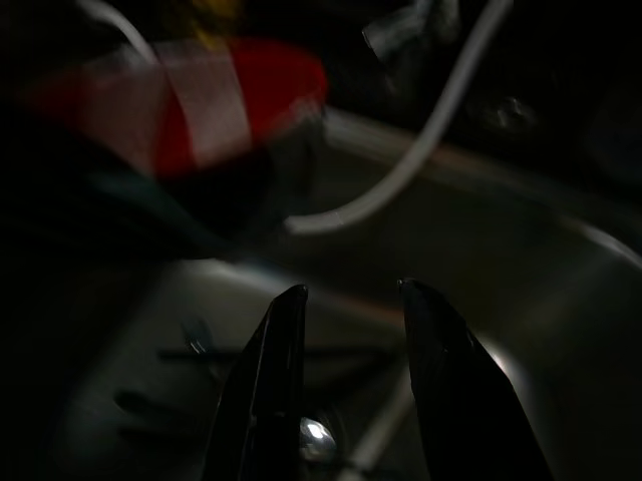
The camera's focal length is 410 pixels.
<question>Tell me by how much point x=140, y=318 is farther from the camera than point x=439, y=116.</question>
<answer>57 mm</answer>
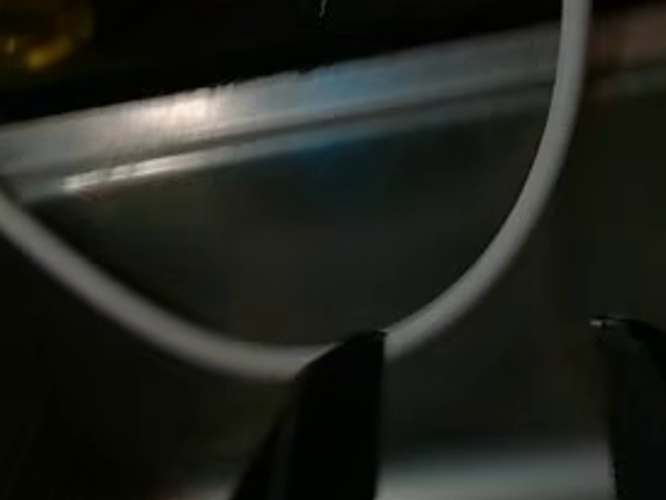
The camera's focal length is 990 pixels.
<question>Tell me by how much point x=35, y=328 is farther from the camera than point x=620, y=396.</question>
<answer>296 mm</answer>
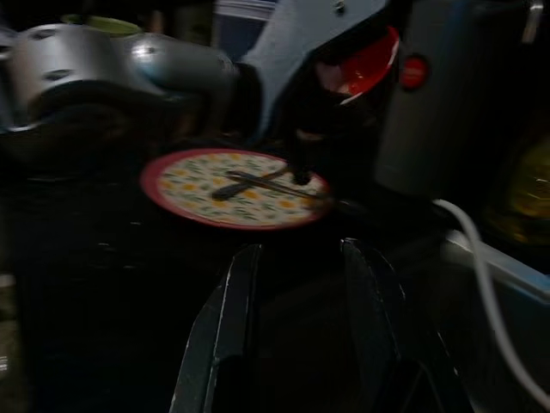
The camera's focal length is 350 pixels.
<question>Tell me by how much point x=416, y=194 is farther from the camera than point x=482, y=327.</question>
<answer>71 mm</answer>
